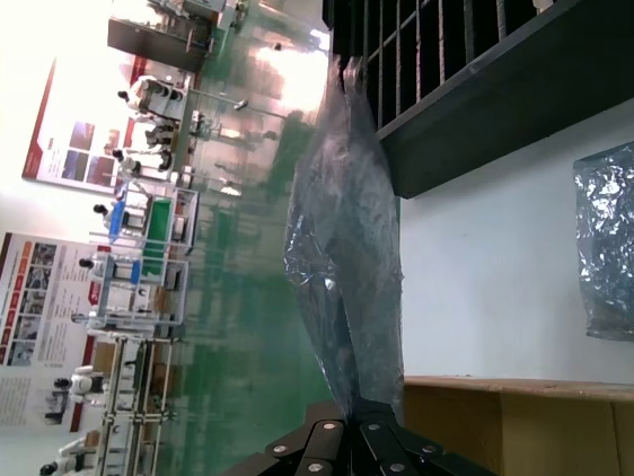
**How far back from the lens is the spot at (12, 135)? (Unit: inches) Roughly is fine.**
261 in.

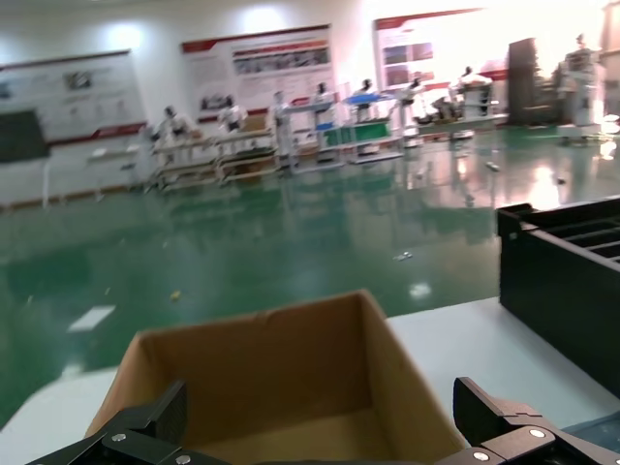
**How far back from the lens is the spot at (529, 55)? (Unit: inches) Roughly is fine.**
257 in.

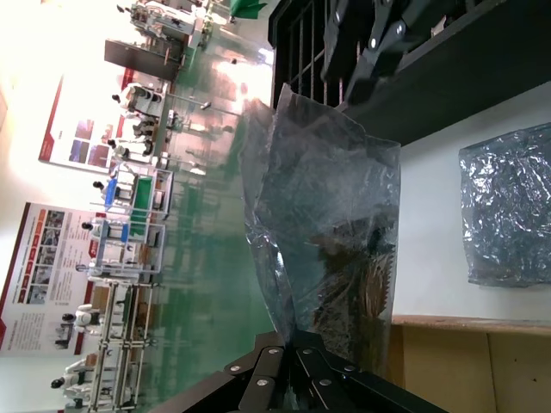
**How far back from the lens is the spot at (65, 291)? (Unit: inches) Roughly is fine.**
248 in.

